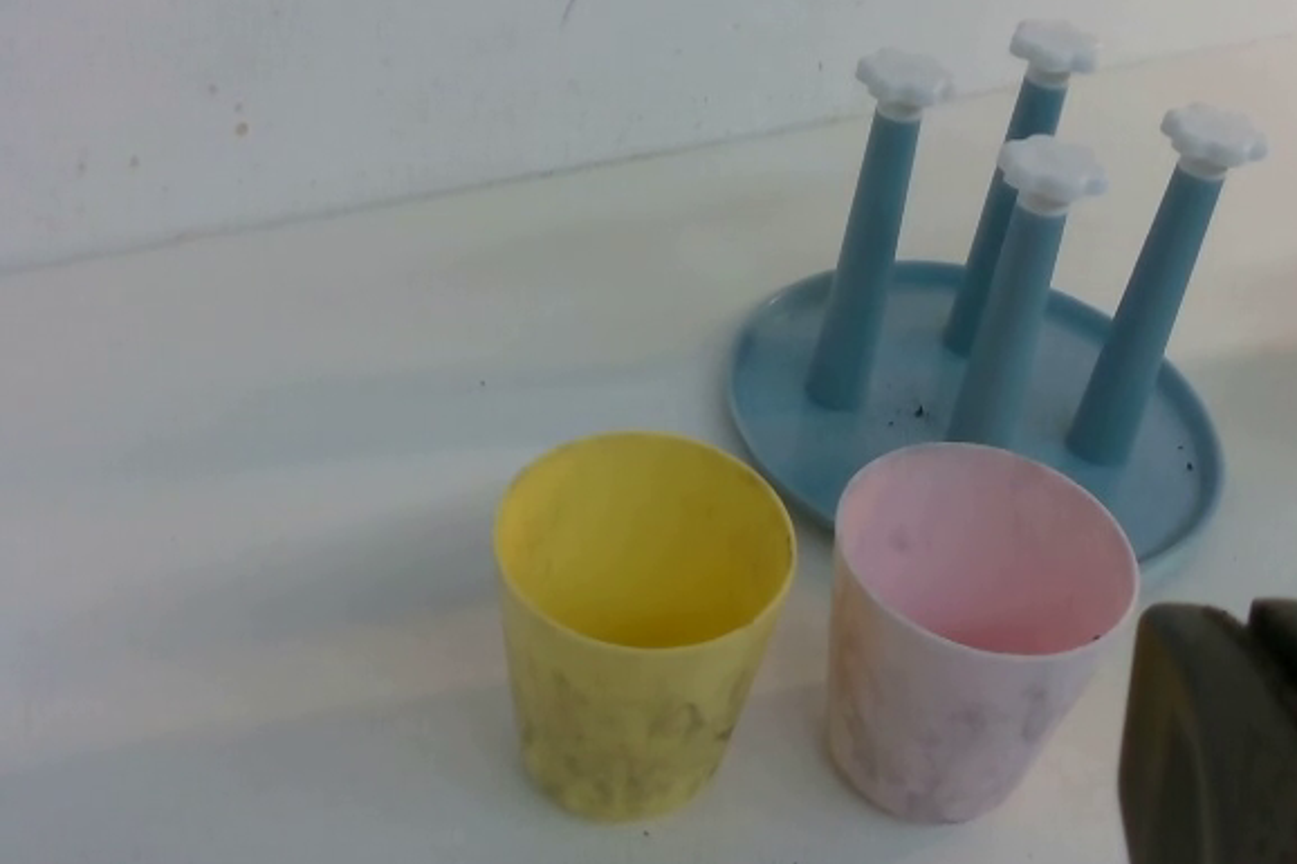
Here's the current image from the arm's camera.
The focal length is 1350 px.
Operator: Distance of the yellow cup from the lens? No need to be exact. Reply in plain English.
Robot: The range from the camera to the yellow cup is 388 mm.
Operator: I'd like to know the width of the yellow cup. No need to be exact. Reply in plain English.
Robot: The yellow cup has a width of 67 mm.
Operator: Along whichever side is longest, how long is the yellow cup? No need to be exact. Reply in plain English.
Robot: The longest measurement of the yellow cup is around 100 mm.
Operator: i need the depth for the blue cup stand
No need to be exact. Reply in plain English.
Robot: From the look of it, the blue cup stand is 466 mm from the camera.
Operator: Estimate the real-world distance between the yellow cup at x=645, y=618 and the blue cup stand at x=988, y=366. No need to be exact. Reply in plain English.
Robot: In the real scene, the yellow cup and the blue cup stand are separated by 156 mm, point to point.
